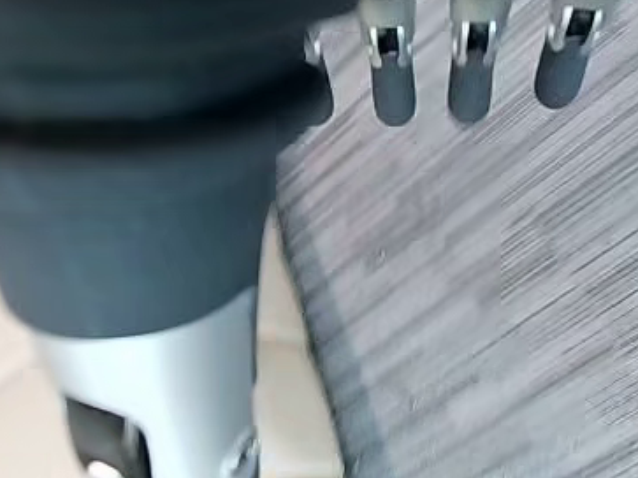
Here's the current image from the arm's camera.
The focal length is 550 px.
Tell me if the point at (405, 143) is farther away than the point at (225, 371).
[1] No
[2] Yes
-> 2
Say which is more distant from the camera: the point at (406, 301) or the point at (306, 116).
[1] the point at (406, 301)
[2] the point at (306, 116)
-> 1
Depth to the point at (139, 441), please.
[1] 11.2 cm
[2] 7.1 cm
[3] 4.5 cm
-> 2
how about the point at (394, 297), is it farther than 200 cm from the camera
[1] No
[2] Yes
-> 1
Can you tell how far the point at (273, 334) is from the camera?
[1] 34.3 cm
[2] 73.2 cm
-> 2
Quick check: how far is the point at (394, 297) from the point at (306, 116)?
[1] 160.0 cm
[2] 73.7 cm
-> 2
